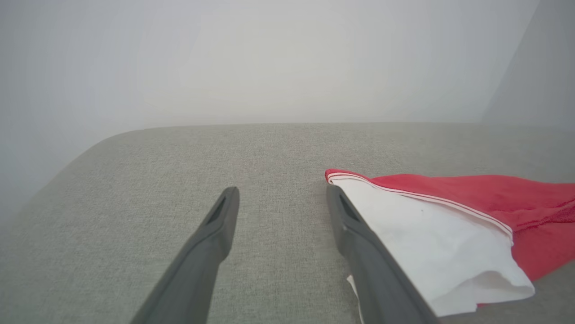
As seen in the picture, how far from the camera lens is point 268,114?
23.50 inches

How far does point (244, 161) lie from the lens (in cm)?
31.7

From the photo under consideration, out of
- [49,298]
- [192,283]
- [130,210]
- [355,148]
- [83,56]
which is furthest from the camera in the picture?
[83,56]

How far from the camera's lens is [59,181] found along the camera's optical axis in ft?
1.008

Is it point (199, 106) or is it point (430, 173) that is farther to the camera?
point (199, 106)

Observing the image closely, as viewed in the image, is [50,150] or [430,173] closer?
[430,173]

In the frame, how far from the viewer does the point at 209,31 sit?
0.481 m

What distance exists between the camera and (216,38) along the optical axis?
490mm

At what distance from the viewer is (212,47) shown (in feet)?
1.638

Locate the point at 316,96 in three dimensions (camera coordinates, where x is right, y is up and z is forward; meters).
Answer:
(0.076, 0.155, 0.587)

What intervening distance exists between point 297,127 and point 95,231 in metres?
0.321

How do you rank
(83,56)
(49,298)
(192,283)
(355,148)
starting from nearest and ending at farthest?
(192,283) < (49,298) < (355,148) < (83,56)

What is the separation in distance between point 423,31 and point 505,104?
0.398 metres

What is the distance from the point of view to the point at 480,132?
402mm

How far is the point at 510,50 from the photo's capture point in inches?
22.56

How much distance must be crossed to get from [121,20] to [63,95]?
0.252 metres

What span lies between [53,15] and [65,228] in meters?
0.494

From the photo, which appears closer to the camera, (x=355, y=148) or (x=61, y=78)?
(x=355, y=148)

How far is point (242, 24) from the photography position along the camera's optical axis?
0.480 m

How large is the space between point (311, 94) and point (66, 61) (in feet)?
1.922

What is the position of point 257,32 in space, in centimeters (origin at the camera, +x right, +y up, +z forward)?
(-7.0, 27.5, 49.3)

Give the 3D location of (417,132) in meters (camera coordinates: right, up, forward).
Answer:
(0.231, 0.040, 0.392)

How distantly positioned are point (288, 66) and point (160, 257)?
0.475 m
